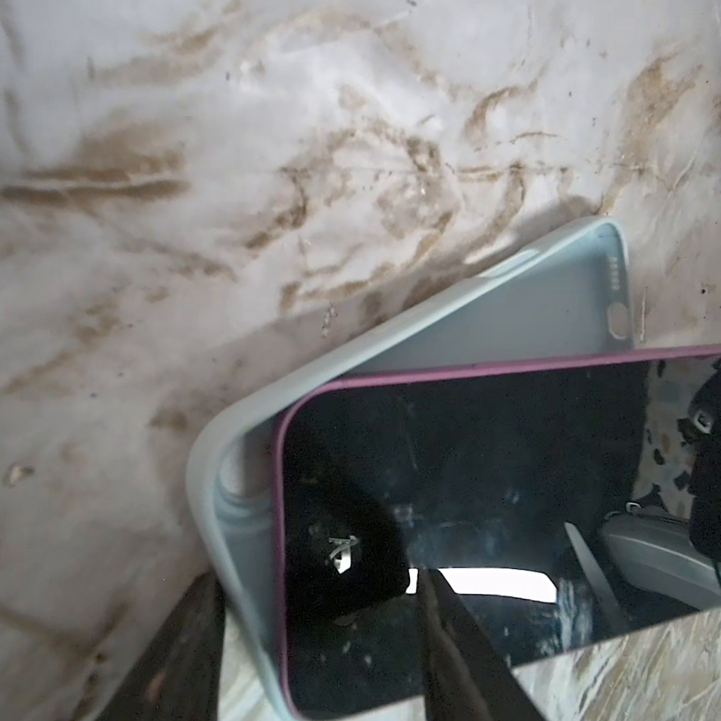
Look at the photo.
If the camera pans steadily, which direction, right or left, keeps the pale case at (525, 305) in view the longest?
A. left
B. right
B
Stitching this image onto the right end of a panorama, would the pale case at (525, 305) sit nearer the stitch line than the far edge?
A. no
B. yes
A
